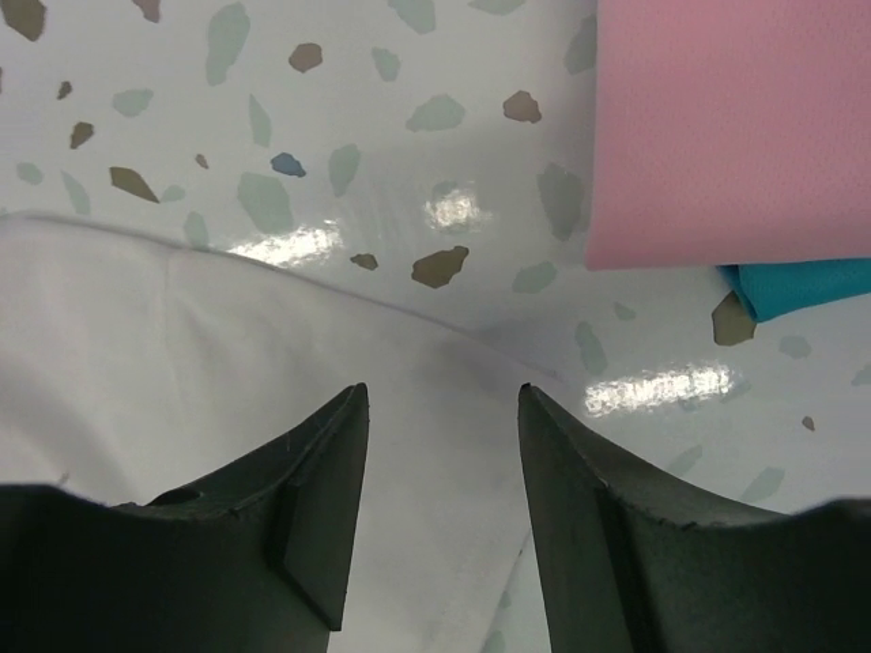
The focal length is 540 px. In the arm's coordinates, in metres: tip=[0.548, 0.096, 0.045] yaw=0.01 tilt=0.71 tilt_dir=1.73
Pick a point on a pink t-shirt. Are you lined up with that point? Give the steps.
Pink t-shirt: at (735, 123)
Spot straight below the gripper: (452, 375)
Gap right in the picture ≈ 0.067 m
Gap up in the picture ≈ 0.069 m
Picture right, in the arm's axes = (cos(yaw), sin(yaw)) = (cos(0.01), sin(0.01)) = (1.000, 0.010)
Picture up, in the arm's axes = (-sin(yaw), cos(yaw)) = (-0.010, 1.000)
Move = gap right × picture right + gap up × picture up = 0.067 × (1.000, 0.010) + 0.069 × (-0.010, 1.000) = (0.066, 0.070) m
New position = tip + move = (0.548, 0.096) + (0.066, 0.070) = (0.614, 0.166) m
Distance to move = √(0.066² + 0.070²) = 0.096 m
Lined up (within 0.02 m)? 0.096 ≥ 0.02, so no
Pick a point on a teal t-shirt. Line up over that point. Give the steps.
Teal t-shirt: at (803, 286)
Spot straight below the gripper: (452, 375)
Gap right in the picture ≈ 0.096 m
Gap up in the picture ≈ 0.032 m
Picture right, in the arm's axes = (cos(yaw), sin(yaw)) = (cos(0.01), sin(0.01)) = (1.000, 0.010)
Picture up, in the arm's axes = (-sin(yaw), cos(yaw)) = (-0.010, 1.000)
Move = gap right × picture right + gap up × picture up = 0.096 × (1.000, 0.010) + 0.032 × (-0.010, 1.000) = (0.096, 0.033) m
New position = tip + move = (0.548, 0.096) + (0.096, 0.033) = (0.644, 0.129) m
Distance to move = √(0.096² + 0.033²) = 0.102 m
Lined up already (within 0.02 m)? 0.102 ≥ 0.02, so no
